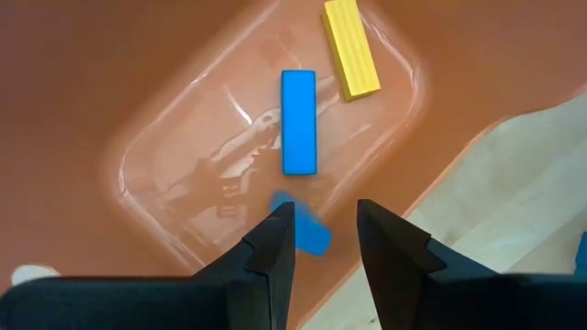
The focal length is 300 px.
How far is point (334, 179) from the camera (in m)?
0.230
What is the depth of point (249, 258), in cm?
6.5
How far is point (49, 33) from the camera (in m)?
0.125
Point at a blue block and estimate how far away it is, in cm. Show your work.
Pixel: (298, 79)
Edge pixels: (299, 70), (299, 174)
Span in pixels = 174 - 70 = 104 px
True span ≈ 7.5 cm
Distance = focal length · true span / span in pixels = 300 · 7.5 / 104 = 21.6 cm
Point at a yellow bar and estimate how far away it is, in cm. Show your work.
Pixel: (345, 31)
Edge pixels: (332, 52), (367, 43)
Span in pixels = √((367 - 332)² + (52 - 43)²) = 36 px
True span ≈ 2.6 cm
Distance = focal length · true span / span in pixels = 300 · 2.6 / 36 = 21.7 cm
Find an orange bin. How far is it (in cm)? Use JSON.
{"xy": [141, 161], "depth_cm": 21.8}
